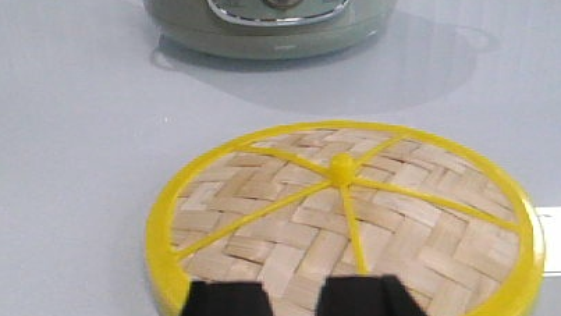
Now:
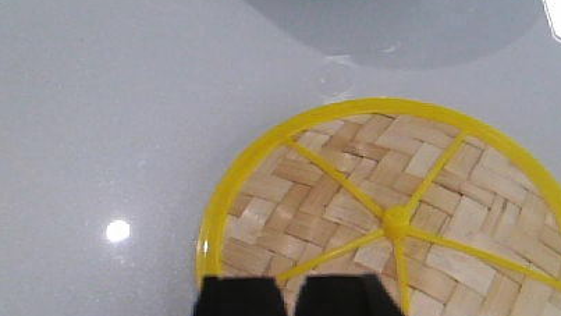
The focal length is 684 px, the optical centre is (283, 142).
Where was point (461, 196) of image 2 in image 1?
[403, 163]
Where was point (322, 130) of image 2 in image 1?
[270, 139]
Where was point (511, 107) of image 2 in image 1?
[448, 134]
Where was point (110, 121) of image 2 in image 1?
[68, 157]
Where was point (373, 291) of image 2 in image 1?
on the gripper
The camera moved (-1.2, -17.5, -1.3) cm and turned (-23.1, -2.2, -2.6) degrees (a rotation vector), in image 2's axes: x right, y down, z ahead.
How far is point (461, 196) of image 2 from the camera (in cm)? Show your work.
Same point in image 1: (403, 163)
Lens distortion: small
Corrected for the turn = (403, 163) rotated by (23.1, 2.2, 2.6) degrees = (446, -119)
Disparity in y = -119 - 196 = -315 px
Pixels from centre = -119 - 142 = -261 px
Depth = (focal length × move down - pixels from centre × move ahead) / disparity = (684 × (-17.5) - (-261) × (-1.3)) / (-315) = (-11970 - 339.3) / (-315) = -12309.3 / (-315) = 39.1 cm
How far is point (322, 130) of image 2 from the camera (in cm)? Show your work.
Same point in image 1: (270, 139)
Lens distortion: small
Corrected for the turn = (270, 139) rotated by (23.1, 2.2, 2.6) degrees = (304, -153)
Disparity in y = -153 - 130 = -283 px
Pixels from centre = -153 - 142 = -295 px
Depth = (focal length × move down - pixels from centre × move ahead) / disparity = (684 × (-17.5) - (-295) × (-1.3)) / (-283) = (-11970 - 383.5) / (-283) = -12353.5 / (-283) = 43.7 cm
